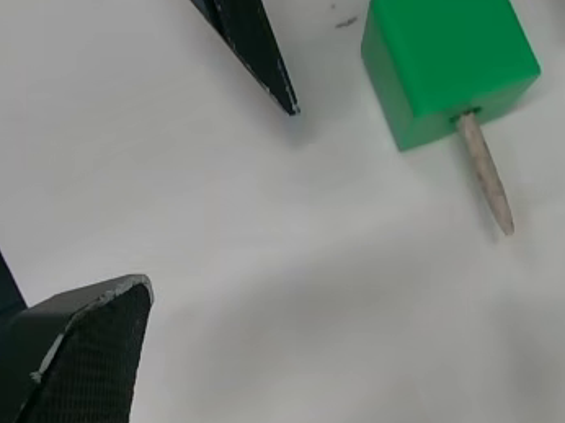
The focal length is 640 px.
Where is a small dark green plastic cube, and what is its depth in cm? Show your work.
Position in the image: (448, 53)
Opposite edges: (373, 81), (519, 23)
Size in pixels = √((519 - 373)² + (81 - 23)²) = 157 px
Physical size ≈ 3.5 cm
Depth = focal length × physical size / size in pixels = 640 × 3.5 / 157 = 14.3 cm
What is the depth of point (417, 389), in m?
0.149
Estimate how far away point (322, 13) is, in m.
0.163
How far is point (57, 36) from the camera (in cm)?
16.3
